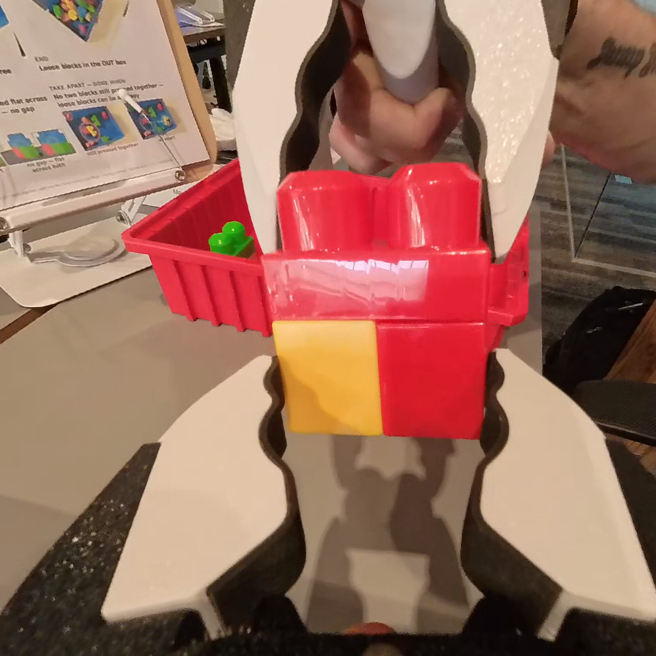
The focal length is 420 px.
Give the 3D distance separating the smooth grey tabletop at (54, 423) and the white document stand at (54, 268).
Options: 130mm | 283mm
283mm
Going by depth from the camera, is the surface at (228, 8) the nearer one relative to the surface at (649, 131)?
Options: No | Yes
Yes
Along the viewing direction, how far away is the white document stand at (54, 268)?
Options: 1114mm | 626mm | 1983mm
626mm
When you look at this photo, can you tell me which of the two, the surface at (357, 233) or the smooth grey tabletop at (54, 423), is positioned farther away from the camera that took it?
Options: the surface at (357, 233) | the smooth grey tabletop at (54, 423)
the smooth grey tabletop at (54, 423)
